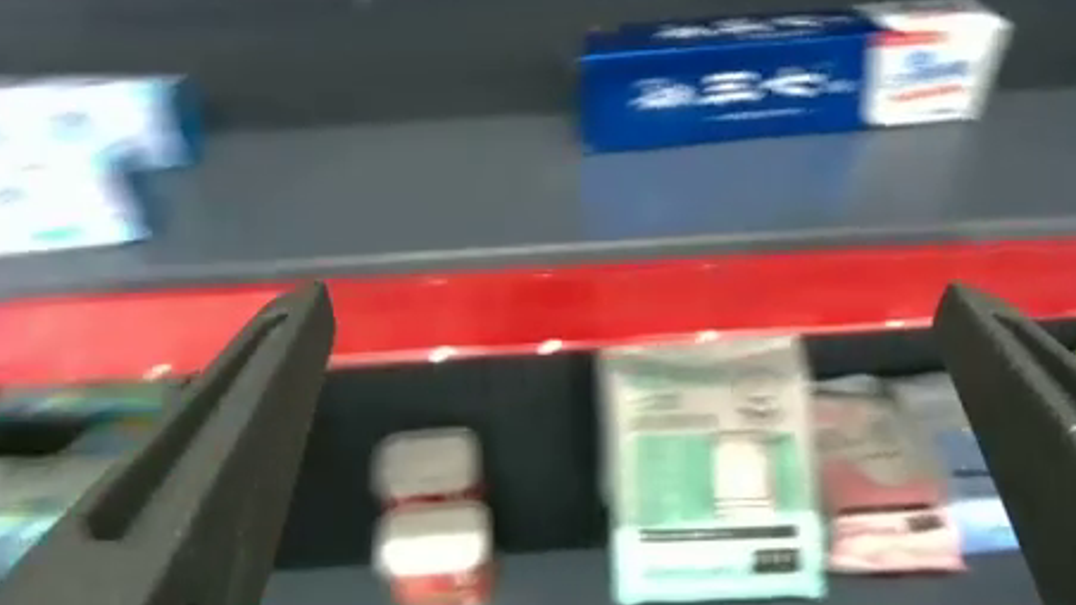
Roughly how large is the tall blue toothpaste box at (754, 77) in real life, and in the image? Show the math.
True size ≈ 14.7 cm
Endpoints: (581, 91), (866, 69)
Size in the image = √((866 - 581)² + (91 - 69)²) = 286 px
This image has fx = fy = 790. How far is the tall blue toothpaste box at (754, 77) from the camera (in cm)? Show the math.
Depth = focal length × true size / size in the image = 790 × 14.7 / 286 = 40.6 cm
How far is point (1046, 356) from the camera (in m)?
0.11
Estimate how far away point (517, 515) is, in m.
0.69
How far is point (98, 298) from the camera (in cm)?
31.6
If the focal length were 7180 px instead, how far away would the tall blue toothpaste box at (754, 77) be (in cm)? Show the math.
Depth = focal length × true size / size in the image = 7180 × 14.7 / 286 = 369.0 cm
